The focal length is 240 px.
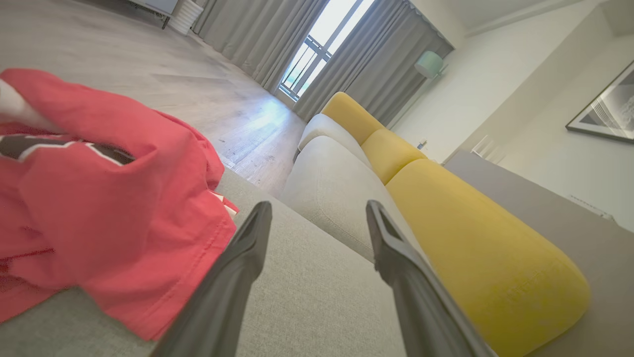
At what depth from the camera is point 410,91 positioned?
11.365 feet

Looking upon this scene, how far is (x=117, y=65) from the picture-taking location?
1.202 metres

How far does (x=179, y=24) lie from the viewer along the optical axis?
251.7 cm

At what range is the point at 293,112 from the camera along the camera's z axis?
353.8cm

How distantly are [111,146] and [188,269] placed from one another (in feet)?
0.340

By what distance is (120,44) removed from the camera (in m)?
1.400

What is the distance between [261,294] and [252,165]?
46.42 inches

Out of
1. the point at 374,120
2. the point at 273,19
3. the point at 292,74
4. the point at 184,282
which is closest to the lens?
the point at 184,282

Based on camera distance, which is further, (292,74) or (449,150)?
(292,74)

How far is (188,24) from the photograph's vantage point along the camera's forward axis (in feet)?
8.452

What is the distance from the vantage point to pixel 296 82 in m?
3.604

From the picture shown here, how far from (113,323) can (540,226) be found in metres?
1.402

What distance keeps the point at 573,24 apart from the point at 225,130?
8.118 feet

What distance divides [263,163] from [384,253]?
1.457m

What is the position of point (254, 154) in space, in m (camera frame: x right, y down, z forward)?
(-0.383, -0.210, 1.489)

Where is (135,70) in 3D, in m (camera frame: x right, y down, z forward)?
(-0.996, -0.650, 1.286)

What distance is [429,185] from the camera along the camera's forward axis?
51.77 inches

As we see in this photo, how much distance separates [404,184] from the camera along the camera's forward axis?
152.9 centimetres

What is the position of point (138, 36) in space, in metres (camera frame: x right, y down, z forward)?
(-1.316, -1.128, 1.719)

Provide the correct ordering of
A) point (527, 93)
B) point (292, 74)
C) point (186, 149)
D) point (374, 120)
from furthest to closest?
point (292, 74)
point (374, 120)
point (527, 93)
point (186, 149)

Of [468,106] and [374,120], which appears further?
[374,120]

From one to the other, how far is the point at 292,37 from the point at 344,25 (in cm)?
75.0
